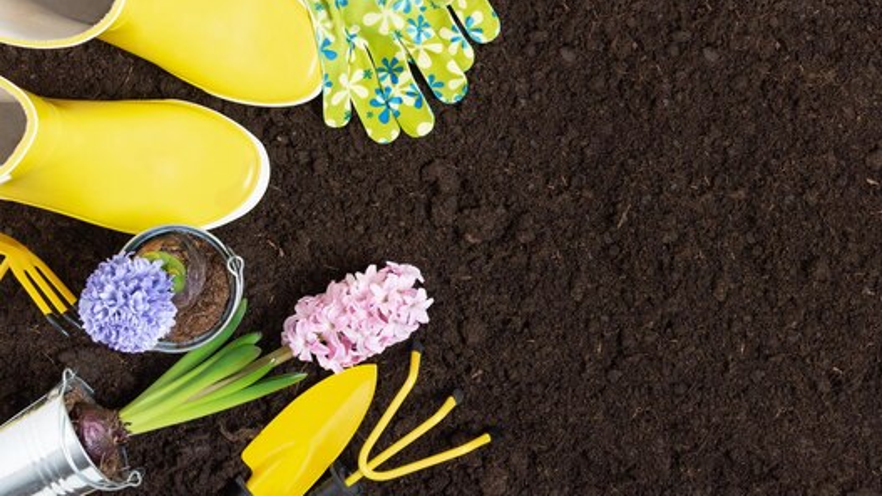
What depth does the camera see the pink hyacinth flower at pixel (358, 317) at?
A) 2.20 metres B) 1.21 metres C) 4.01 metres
B) 1.21 metres
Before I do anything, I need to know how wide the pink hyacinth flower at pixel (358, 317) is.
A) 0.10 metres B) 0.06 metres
B) 0.06 metres
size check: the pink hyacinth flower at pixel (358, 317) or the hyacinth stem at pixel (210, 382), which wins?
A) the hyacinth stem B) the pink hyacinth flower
A) the hyacinth stem
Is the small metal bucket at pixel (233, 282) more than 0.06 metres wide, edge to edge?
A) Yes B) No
A) Yes
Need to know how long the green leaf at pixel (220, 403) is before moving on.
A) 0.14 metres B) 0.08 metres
A) 0.14 metres
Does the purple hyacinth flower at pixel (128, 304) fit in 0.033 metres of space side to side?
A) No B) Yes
A) No
